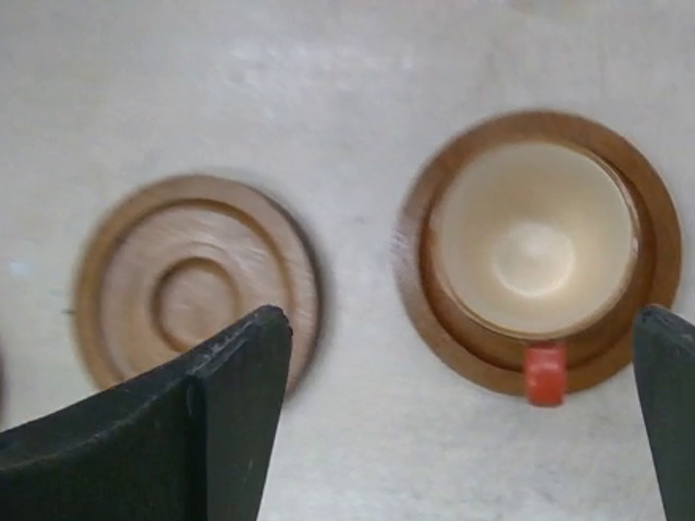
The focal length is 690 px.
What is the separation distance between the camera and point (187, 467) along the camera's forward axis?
102 mm

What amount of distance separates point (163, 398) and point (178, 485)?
0.040ft

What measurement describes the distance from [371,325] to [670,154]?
137 millimetres

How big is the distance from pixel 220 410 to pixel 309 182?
0.629 ft

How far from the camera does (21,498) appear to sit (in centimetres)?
6.7

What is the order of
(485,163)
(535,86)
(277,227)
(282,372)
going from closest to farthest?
(282,372), (485,163), (535,86), (277,227)

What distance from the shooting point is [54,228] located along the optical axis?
33.4 cm

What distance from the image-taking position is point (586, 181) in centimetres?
20.4

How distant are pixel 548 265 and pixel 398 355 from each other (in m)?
0.093

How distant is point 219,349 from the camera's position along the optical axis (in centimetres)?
12.1

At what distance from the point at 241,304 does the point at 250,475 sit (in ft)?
0.560

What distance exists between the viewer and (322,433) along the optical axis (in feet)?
0.953

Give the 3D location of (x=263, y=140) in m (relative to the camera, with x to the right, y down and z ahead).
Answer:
(-0.034, -0.051, 0.304)

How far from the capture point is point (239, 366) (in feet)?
0.401

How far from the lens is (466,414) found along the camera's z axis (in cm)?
27.2

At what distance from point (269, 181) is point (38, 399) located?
14.4 centimetres

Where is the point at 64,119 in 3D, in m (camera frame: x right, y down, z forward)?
(-0.126, -0.064, 0.335)

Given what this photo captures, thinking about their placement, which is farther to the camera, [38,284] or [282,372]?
[38,284]

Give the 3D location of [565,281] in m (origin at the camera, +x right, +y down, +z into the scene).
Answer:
(0.067, 0.006, 0.204)

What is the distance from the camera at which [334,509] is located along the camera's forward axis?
0.288 m

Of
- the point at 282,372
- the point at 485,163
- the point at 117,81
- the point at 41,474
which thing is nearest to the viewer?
the point at 41,474

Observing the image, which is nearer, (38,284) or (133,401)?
(133,401)

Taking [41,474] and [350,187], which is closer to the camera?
[41,474]
